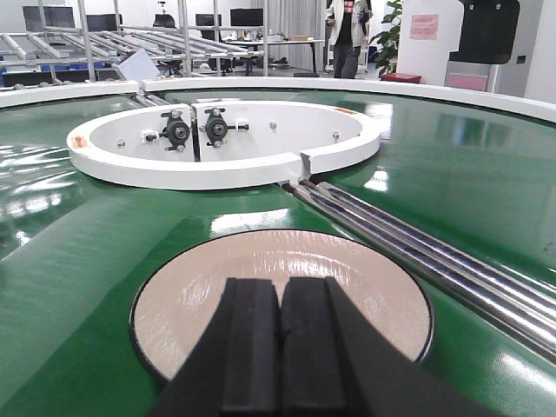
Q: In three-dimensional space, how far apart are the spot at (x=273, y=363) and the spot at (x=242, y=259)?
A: 31.5 centimeters
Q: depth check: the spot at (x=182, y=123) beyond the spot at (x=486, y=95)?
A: No
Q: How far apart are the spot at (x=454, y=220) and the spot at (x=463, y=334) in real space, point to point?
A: 22.8 centimeters
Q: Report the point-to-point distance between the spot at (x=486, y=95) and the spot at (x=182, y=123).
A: 87.5 centimeters
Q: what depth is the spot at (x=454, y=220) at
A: 55.4 centimeters
